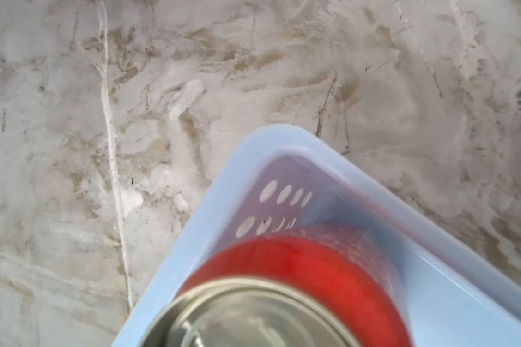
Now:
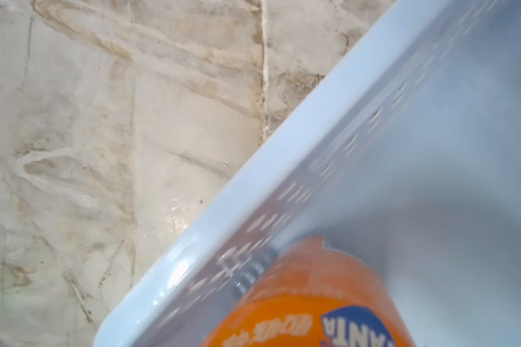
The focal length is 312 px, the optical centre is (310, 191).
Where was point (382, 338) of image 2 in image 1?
moved
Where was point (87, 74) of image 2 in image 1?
[5, 311]
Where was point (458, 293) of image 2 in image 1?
out of view
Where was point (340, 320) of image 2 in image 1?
moved
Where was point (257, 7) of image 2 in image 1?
[118, 243]
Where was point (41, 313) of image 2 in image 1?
out of view
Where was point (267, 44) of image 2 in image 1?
[128, 274]
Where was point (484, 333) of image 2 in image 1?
out of view
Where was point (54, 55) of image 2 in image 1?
out of view
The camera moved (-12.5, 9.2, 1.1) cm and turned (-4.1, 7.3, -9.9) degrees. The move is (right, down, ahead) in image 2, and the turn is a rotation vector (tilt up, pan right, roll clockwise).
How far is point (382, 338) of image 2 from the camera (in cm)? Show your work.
In image 1: it moved, so can't triangulate
Depth by eye ≈ 7.1 cm
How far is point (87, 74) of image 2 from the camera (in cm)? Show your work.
In image 1: (5, 311)
Lens distortion: small, but non-square pixels can throw off triangulation
Depth by eye ≈ 19.1 cm
